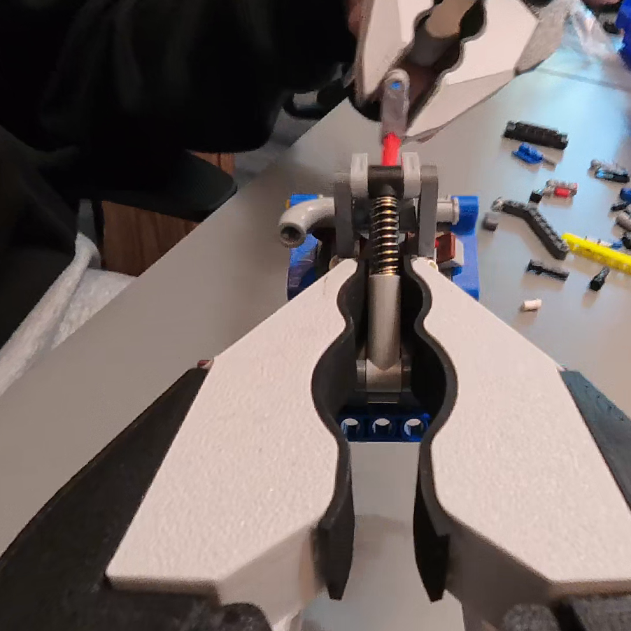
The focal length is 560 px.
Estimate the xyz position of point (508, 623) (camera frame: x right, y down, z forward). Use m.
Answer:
(0.021, 0.032, 0.057)

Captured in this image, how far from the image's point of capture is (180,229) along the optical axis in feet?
3.37

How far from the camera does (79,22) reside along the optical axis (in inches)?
15.10

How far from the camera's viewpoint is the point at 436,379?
98 mm

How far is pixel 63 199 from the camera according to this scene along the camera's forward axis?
0.46m

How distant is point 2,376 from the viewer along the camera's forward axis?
295 millimetres

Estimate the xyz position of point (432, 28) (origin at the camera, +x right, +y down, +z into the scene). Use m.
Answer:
(0.056, -0.133, 0.257)

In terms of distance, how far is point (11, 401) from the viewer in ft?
0.76

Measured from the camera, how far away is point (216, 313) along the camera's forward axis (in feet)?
0.92

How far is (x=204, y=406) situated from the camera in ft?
0.29

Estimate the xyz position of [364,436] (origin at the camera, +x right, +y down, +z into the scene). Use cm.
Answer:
(1.4, 3.1, 14.4)

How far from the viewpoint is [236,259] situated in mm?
316
